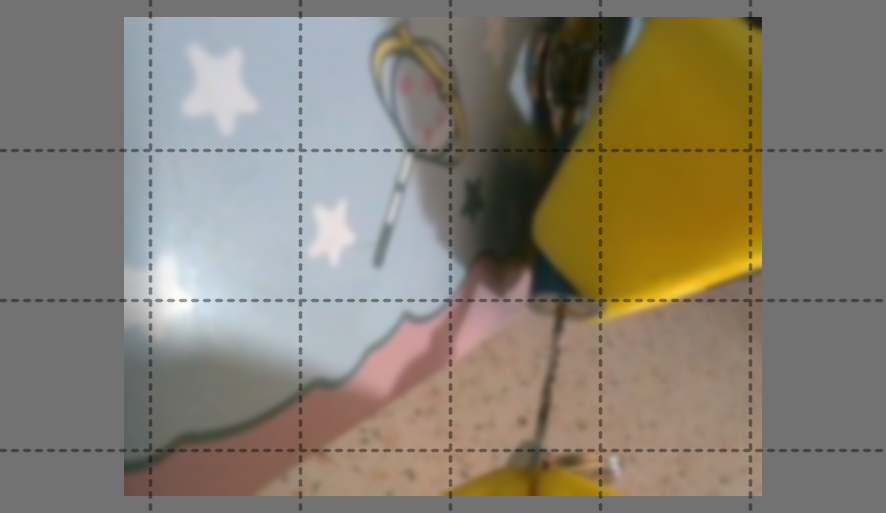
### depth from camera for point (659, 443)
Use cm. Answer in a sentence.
The depth is 23 centimetres.

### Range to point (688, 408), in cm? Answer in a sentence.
Its depth is about 25 centimetres.

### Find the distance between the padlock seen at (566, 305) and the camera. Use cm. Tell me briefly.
Looks like 9 centimetres.

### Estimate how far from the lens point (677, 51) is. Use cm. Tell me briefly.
7 centimetres, roughly.

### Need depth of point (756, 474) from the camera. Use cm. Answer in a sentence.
It's roughly 25 centimetres from the lens.

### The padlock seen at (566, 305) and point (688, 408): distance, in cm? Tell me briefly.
About 19 centimetres, straight-line.

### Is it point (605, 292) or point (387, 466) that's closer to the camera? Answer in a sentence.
That's point (605, 292).

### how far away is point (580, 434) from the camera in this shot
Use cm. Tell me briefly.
About 22 centimetres from the camera.

